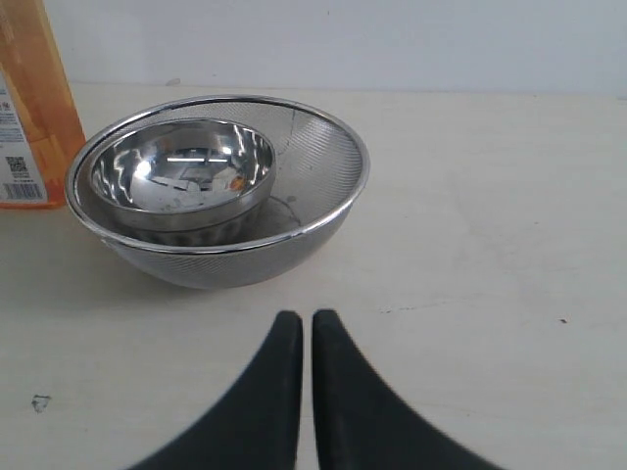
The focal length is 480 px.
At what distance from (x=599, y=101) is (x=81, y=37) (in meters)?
0.68

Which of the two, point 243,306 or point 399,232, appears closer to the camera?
point 243,306

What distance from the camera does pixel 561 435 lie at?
27.1cm

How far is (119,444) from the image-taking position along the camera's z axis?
268mm

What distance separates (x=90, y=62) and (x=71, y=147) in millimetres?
294

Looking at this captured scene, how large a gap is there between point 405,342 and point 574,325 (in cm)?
11.9

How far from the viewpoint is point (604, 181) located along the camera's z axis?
1.582ft

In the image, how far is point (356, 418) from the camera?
0.235ft

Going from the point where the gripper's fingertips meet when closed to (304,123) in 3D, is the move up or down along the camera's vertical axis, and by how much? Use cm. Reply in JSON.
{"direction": "up", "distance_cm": 11.5}

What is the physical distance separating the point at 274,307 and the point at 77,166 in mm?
172

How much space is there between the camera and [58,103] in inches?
15.81

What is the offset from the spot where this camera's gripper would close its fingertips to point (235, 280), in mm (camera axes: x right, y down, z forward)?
(-49, 10, 192)

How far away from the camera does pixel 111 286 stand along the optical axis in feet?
1.20

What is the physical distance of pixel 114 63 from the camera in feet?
2.17

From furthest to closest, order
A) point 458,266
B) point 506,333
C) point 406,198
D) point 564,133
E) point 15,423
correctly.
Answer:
point 564,133, point 406,198, point 458,266, point 506,333, point 15,423

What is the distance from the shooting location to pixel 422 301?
35.3 cm

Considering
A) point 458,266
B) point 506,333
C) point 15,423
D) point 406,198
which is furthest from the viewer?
point 406,198

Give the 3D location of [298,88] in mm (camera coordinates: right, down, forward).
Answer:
(-19, -176, 671)

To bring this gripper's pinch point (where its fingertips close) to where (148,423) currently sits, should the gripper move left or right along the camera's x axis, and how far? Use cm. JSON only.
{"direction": "left", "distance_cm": 9.3}

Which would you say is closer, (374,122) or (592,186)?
(592,186)

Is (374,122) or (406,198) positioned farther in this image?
(374,122)

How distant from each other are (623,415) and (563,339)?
0.187ft

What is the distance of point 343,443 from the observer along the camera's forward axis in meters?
0.07

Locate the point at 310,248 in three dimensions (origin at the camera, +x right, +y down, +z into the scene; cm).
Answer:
(-0.1, 2.2, 32.5)

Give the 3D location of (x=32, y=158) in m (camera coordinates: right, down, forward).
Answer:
(-0.236, -0.048, 0.412)

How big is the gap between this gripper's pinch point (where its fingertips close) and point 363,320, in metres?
0.23

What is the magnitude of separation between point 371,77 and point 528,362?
447 millimetres
